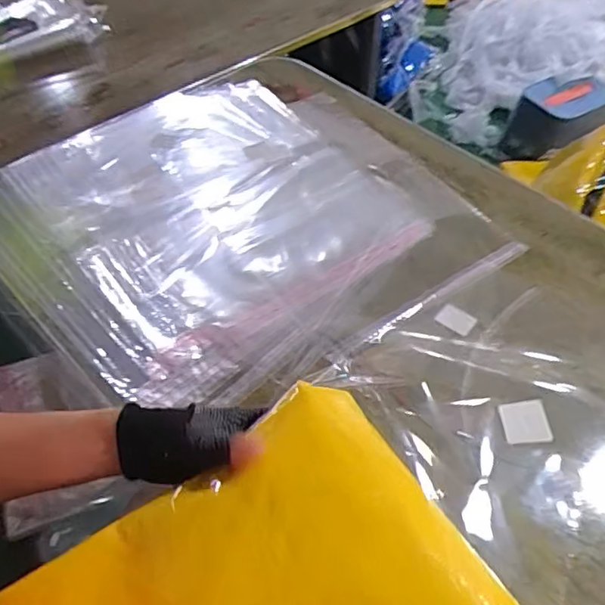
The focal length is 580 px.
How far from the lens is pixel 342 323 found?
2.111 ft

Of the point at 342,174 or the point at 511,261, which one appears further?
the point at 342,174

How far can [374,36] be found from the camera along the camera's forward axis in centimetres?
140.0

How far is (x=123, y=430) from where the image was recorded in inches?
16.99

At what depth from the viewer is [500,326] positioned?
637 millimetres

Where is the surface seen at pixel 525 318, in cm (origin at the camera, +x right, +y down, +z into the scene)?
(24.7, 1.8, 64.6)

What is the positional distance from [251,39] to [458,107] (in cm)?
84.8

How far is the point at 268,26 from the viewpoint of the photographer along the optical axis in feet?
3.677

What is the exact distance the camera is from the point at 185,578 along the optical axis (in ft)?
1.199

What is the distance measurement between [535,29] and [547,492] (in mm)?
1660

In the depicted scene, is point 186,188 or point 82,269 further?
point 186,188

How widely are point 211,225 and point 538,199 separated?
17.08 inches

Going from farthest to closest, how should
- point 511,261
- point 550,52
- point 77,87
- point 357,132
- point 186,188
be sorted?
point 550,52 > point 77,87 > point 357,132 > point 186,188 > point 511,261

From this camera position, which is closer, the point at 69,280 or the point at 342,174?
the point at 69,280

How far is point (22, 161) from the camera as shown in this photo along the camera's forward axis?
82.8cm

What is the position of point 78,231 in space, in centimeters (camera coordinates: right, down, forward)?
(-27.9, -8.9, 72.7)

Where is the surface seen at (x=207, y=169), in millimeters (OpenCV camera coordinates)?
(-134, -187, 824)

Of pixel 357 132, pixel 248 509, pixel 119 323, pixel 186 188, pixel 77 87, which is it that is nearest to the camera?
pixel 248 509

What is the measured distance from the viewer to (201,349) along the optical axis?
0.623 meters

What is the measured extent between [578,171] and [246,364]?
3.087 feet

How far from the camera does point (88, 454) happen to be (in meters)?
0.437

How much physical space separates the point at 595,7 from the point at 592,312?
5.108ft

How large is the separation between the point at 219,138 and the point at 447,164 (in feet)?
1.108
